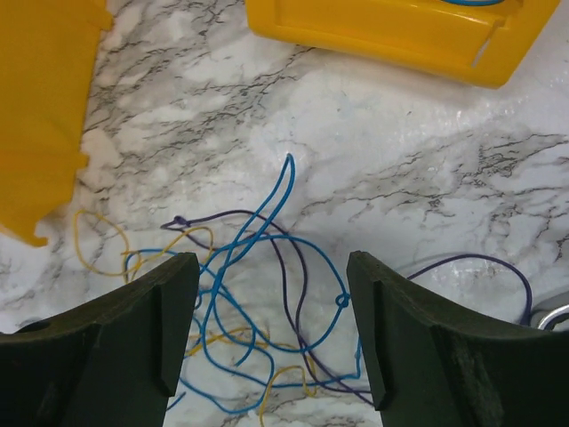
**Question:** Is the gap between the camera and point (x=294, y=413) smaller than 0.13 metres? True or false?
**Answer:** False

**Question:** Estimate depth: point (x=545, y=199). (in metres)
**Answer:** It's about 0.172 metres away.

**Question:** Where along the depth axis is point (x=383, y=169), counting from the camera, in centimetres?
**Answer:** It's about 18.9 centimetres away.

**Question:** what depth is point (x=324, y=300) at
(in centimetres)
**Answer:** About 20.5 centimetres from the camera.

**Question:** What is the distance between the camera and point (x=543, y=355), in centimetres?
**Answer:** Point (x=543, y=355) sits about 4.1 centimetres away.

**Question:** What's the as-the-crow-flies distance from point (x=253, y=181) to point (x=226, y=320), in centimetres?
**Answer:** Somewhere around 9.0 centimetres.

